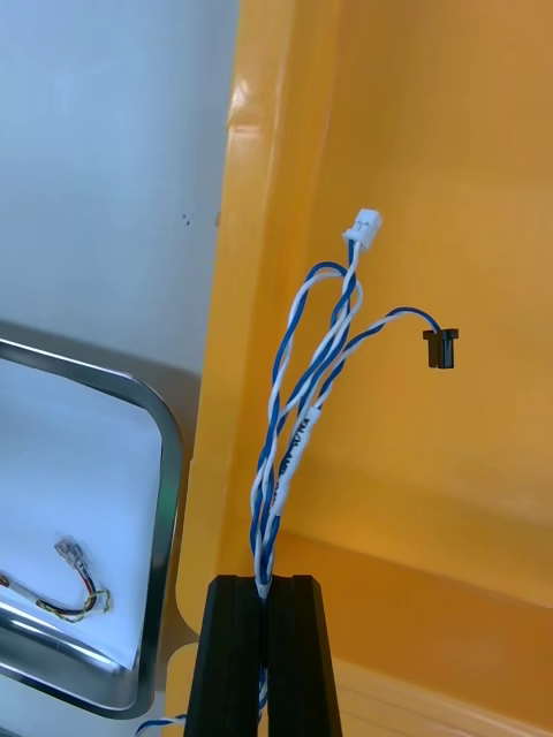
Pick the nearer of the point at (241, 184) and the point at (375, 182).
the point at (241, 184)
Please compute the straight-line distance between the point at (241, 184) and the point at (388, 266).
about 3.5 inches
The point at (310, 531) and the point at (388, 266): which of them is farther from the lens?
the point at (310, 531)
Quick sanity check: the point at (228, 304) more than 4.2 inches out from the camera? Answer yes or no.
yes
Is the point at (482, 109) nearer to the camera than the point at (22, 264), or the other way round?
the point at (482, 109)
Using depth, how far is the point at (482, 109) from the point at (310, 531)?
about 8.5 inches
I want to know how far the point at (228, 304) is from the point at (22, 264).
about 6.1 inches
